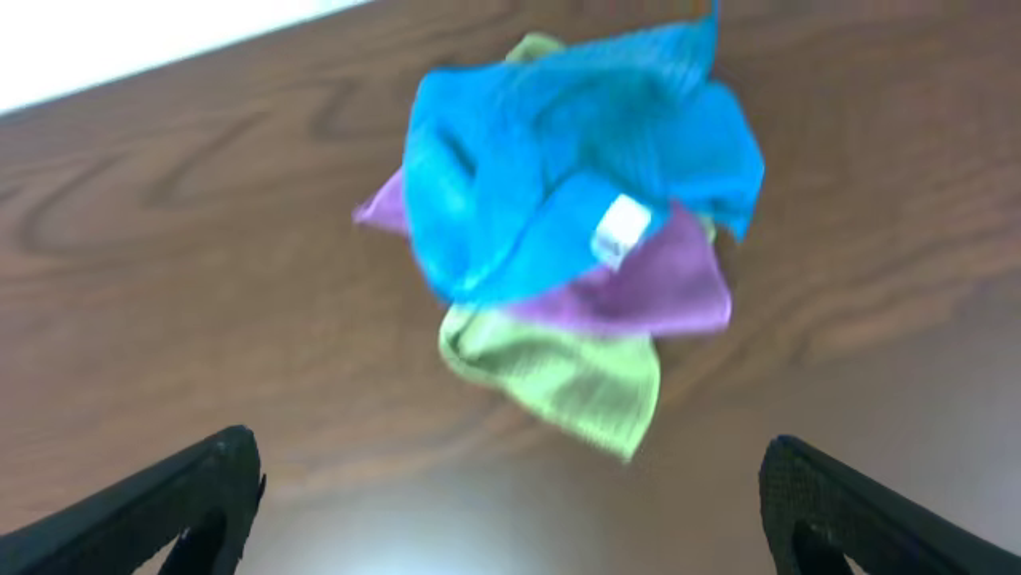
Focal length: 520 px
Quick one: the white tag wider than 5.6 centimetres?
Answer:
No.
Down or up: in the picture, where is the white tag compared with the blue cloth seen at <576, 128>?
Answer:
down
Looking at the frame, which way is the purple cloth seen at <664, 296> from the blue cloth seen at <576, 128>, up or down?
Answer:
down
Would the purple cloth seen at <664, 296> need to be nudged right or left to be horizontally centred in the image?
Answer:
left
